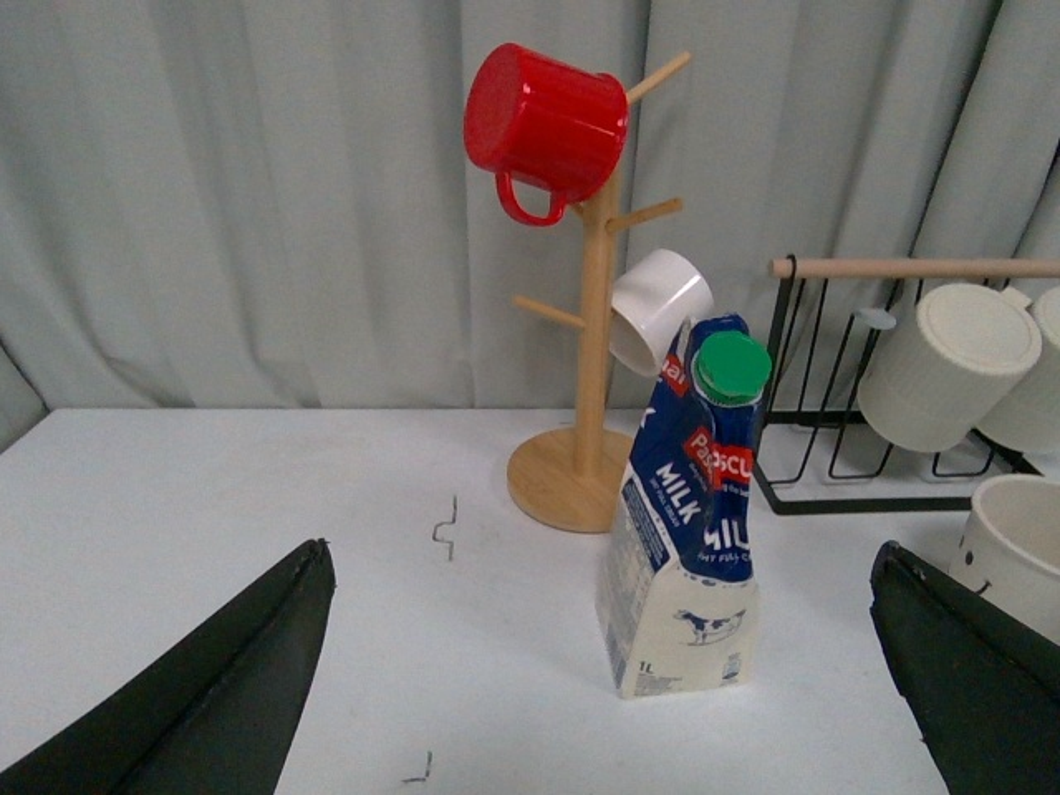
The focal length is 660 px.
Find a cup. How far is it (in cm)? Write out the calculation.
Position in the image: (547, 123)
Endpoints: (513, 219), (564, 64)
Span in pixels = √((564 - 513)² + (219 - 64)²) = 163 px
True span ≈ 8.5 cm
Depth = focal length · true span / span in pixels = 660 · 8.5 / 163 = 34.4 cm
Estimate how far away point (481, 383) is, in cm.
59.9
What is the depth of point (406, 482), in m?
0.53
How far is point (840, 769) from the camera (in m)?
0.33
